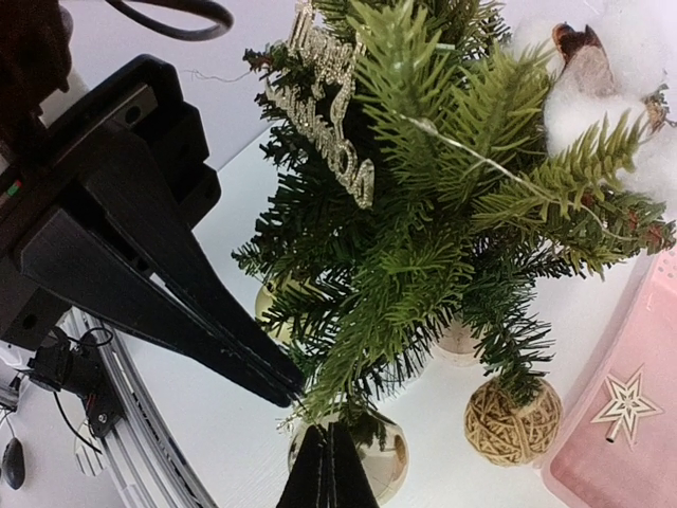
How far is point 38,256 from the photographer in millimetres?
66

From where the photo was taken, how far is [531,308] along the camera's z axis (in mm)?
359

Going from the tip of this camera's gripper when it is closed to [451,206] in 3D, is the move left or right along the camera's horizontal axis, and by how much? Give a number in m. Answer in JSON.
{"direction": "right", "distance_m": 0.039}

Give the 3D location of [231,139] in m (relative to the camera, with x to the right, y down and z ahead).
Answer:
(-0.197, -0.227, 0.676)

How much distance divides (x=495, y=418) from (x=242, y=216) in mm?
511

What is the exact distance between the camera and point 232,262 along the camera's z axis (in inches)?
21.16

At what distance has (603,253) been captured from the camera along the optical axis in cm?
8.4

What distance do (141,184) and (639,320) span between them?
456 millimetres

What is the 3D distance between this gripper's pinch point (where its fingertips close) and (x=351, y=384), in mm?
23

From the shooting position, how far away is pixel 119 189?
76 millimetres

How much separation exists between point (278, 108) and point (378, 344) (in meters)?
0.120

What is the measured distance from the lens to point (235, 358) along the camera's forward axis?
8.1 cm

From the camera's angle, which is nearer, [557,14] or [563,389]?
[563,389]

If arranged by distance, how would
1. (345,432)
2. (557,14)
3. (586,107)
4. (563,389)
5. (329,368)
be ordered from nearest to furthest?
(586,107), (345,432), (329,368), (563,389), (557,14)

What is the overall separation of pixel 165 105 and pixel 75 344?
0.623m

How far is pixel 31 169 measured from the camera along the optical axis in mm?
74

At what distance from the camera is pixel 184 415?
1.381ft

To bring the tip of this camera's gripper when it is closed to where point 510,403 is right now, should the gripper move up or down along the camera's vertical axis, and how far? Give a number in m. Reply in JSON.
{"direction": "down", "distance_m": 0.022}

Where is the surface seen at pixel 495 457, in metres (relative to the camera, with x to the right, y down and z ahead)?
(0.084, 0.104, 0.154)

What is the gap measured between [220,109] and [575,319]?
0.657m

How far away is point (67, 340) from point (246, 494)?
338 millimetres

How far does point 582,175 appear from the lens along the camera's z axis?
0.217 ft

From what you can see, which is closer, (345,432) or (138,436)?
(345,432)

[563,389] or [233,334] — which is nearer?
[233,334]

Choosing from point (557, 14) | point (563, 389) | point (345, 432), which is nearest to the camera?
point (345, 432)

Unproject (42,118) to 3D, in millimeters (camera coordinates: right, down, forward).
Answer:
(-84, -40, 78)

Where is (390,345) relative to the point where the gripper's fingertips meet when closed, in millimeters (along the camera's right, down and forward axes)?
(19, -23, 18)
